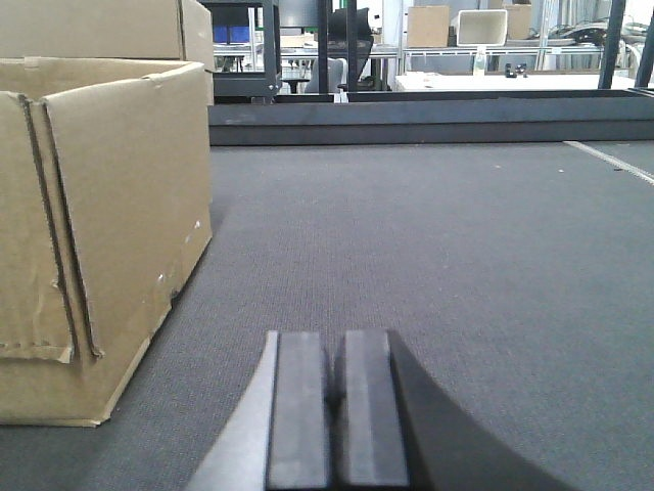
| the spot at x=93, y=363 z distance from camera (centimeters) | 29.8 |
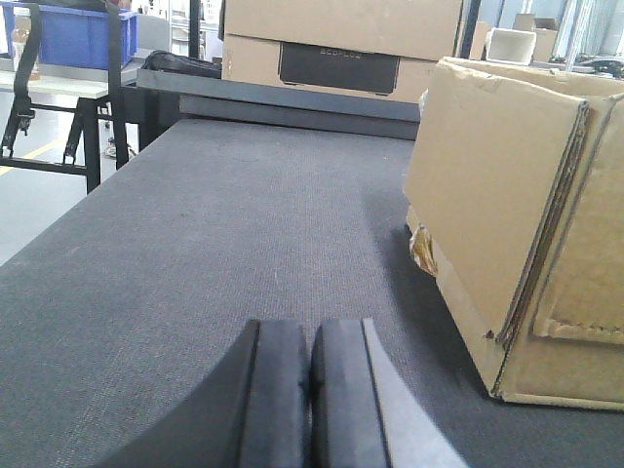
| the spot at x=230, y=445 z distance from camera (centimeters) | 6.5 |
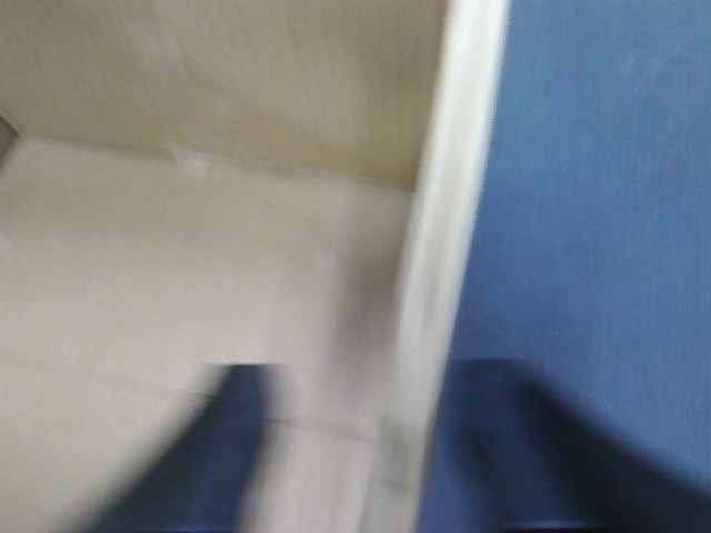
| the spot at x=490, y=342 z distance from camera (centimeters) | 30.3 |
